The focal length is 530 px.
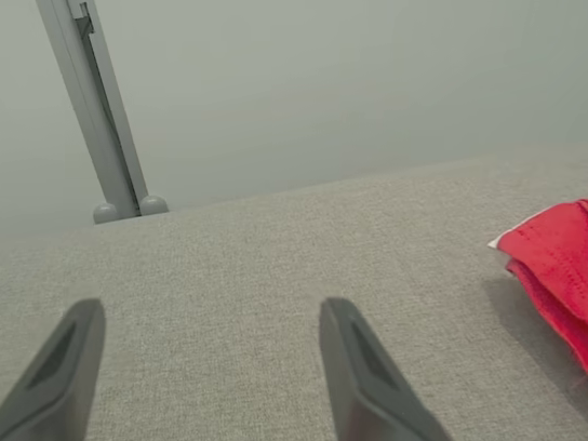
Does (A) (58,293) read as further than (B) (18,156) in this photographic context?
No

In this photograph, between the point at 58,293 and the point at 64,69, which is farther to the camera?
the point at 64,69

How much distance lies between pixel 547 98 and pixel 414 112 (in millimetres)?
171

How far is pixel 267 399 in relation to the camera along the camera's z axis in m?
0.234

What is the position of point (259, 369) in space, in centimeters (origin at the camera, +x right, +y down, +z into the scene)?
(-1.7, 7.1, 25.0)

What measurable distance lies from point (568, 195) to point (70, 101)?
0.566 metres

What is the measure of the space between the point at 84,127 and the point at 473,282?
22.28 inches

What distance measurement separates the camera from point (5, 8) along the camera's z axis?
607 mm

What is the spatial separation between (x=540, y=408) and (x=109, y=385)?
0.620ft

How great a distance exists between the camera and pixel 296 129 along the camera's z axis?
73.5 cm

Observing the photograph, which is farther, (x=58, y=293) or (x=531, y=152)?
(x=531, y=152)

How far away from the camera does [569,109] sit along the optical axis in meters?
0.777

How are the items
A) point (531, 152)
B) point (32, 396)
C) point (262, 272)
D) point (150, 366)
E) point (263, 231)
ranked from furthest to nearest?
point (531, 152), point (263, 231), point (262, 272), point (150, 366), point (32, 396)

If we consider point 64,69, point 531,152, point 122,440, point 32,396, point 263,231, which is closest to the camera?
point 32,396

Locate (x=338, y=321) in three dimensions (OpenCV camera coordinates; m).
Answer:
(0.008, 0.018, 0.096)

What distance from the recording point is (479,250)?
12.90 inches

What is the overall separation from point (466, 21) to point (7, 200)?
0.648 m

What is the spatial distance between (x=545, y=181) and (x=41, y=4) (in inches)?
22.19

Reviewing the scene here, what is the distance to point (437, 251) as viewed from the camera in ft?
1.081

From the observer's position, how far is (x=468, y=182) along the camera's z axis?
0.419 metres

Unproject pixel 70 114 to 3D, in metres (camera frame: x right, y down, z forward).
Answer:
(-0.295, -0.142, 0.679)

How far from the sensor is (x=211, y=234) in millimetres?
386

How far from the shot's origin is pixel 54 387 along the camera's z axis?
0.239 feet
